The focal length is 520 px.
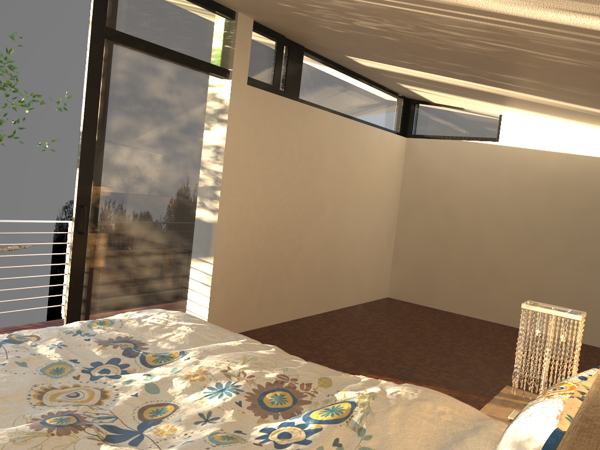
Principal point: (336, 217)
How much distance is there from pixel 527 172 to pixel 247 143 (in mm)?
3110

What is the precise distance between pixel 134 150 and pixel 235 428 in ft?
7.75

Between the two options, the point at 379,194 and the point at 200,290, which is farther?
the point at 379,194

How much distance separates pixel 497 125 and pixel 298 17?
3.10 meters

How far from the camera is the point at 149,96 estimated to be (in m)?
3.32

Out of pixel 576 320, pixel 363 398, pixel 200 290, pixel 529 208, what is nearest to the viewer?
pixel 363 398

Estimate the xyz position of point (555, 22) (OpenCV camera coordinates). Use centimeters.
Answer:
(98, -87, 231)

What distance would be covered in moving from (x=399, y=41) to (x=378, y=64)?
3.60 ft

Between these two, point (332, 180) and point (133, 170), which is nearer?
point (133, 170)

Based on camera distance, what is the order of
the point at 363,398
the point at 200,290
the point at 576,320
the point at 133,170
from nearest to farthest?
1. the point at 363,398
2. the point at 576,320
3. the point at 133,170
4. the point at 200,290

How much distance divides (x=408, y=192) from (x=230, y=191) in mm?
2874

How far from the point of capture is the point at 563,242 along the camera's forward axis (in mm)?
5325

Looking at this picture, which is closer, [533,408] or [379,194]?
[533,408]

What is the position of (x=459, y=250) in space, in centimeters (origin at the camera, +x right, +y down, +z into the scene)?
(141, 38, 593)

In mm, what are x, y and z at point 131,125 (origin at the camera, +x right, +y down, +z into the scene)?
(-1278, -572, 3235)

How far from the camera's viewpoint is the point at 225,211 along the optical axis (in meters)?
3.95

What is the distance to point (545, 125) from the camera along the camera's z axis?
5.44 m

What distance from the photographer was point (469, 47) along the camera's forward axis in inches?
123

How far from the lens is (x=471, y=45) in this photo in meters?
3.08

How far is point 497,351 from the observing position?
4.56 m

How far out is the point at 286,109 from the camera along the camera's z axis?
4.40 m

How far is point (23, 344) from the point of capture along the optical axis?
184cm

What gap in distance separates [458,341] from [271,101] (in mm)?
2703
